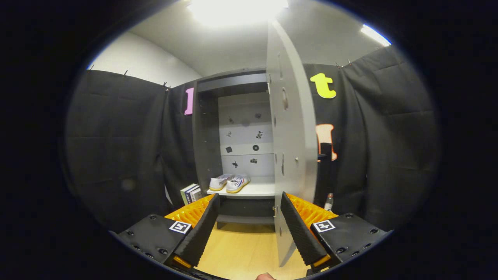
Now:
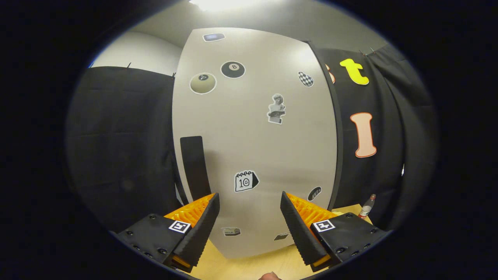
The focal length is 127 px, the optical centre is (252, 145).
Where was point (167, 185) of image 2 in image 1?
[158, 184]
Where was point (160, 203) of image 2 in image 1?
[152, 201]
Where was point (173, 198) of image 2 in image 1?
[163, 197]
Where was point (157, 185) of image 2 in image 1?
[149, 184]
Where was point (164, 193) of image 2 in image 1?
[156, 192]
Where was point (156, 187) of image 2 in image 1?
[148, 186]
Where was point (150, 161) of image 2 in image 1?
[144, 163]
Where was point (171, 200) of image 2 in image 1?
[161, 198]
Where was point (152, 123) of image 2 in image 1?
[145, 130]
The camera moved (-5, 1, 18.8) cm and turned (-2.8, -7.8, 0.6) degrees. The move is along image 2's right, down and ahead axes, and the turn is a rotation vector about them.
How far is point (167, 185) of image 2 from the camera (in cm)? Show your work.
Same point in image 1: (158, 184)
Lens distortion: too large to triangulate
Depth by eye ≈ 76.2 cm
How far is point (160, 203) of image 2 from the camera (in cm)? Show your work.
Same point in image 1: (152, 201)
Lens distortion: too large to triangulate
Depth by eye ≈ 67.0 cm
